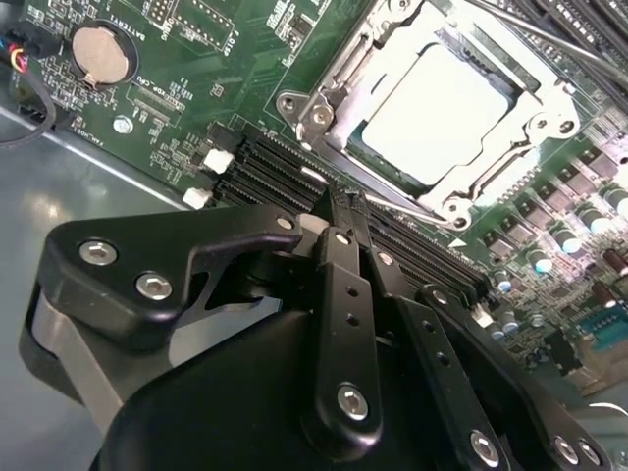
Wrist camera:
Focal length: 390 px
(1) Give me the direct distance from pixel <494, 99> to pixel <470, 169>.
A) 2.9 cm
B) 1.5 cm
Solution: A) 2.9 cm
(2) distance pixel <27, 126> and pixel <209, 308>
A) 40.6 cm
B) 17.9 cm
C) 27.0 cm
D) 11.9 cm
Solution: D) 11.9 cm
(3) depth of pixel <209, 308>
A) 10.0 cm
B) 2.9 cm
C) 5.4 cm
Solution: A) 10.0 cm
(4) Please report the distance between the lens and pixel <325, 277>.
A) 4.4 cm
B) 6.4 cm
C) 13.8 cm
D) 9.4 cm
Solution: D) 9.4 cm
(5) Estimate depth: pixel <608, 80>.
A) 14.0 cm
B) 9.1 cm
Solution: A) 14.0 cm
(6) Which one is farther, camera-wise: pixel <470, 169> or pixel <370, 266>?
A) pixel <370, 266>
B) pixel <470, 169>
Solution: B) pixel <470, 169>
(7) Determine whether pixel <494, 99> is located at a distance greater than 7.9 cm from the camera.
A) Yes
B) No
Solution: A) Yes
